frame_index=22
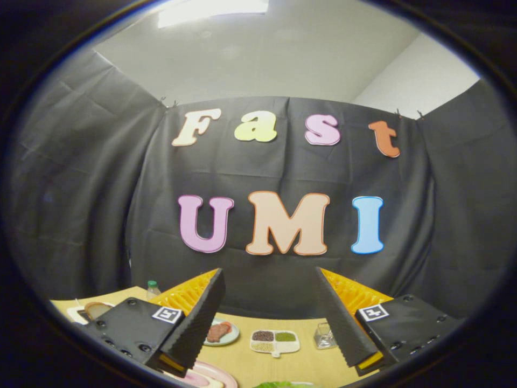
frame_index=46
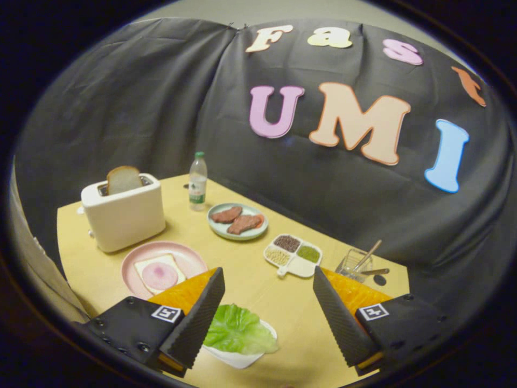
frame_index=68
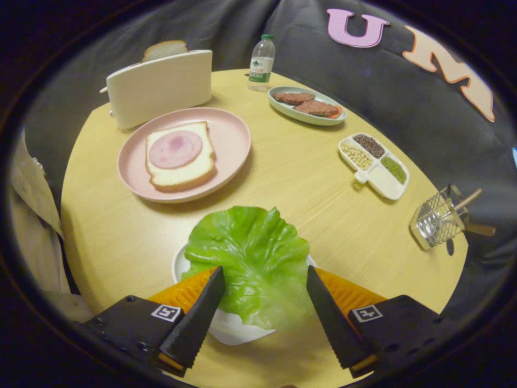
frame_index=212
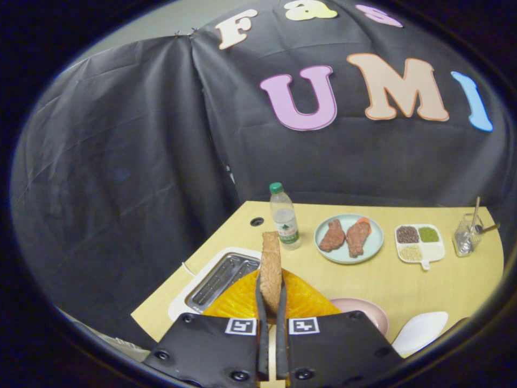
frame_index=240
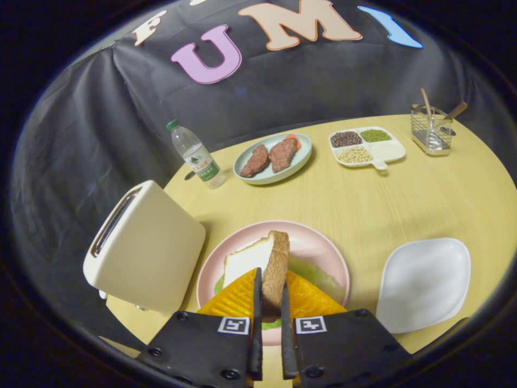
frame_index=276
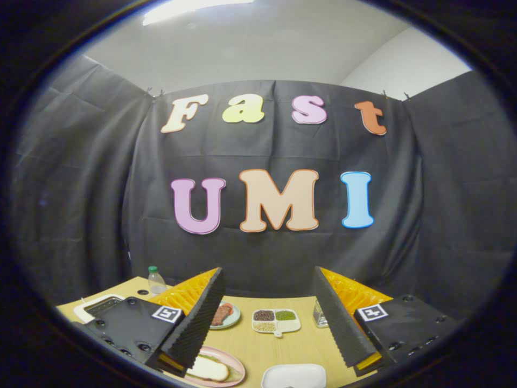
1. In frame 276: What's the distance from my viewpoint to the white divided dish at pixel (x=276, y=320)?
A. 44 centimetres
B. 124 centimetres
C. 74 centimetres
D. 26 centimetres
A. 44 centimetres
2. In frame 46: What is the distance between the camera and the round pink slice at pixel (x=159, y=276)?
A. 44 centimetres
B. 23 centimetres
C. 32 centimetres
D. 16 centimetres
C. 32 centimetres
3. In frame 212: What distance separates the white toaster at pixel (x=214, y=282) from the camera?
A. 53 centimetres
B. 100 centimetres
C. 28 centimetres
C. 28 centimetres
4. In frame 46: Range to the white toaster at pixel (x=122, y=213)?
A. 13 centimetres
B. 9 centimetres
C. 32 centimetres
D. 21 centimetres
C. 32 centimetres
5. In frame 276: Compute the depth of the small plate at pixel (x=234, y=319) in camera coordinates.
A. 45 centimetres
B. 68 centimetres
A. 45 centimetres
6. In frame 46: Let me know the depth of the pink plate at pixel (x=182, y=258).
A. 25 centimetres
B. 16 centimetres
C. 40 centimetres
C. 40 centimetres
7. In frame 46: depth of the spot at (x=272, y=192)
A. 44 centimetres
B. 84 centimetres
B. 84 centimetres
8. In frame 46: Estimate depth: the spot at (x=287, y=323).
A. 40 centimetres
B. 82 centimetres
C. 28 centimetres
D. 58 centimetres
C. 28 centimetres
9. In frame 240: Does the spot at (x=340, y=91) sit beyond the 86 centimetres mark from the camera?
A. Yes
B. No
B. No
